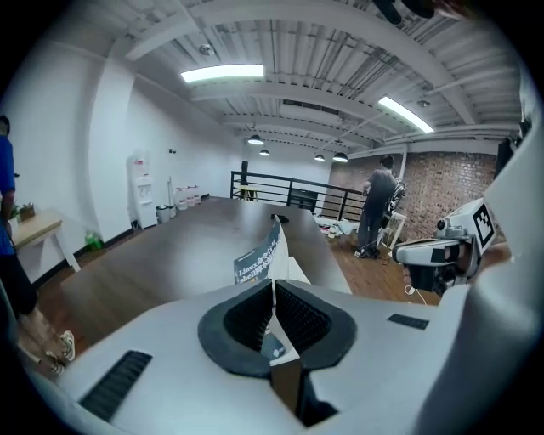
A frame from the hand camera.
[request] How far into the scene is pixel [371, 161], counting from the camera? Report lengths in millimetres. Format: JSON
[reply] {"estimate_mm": 3781}
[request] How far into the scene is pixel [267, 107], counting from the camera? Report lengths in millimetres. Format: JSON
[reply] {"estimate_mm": 3140}
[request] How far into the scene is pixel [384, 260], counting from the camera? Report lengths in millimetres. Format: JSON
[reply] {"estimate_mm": 1840}
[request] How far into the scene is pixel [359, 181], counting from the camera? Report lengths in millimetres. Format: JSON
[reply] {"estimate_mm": 4478}
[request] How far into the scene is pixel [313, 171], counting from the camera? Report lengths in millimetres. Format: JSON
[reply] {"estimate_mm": 5498}
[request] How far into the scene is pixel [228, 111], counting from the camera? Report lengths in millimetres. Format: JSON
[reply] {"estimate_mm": 3516}
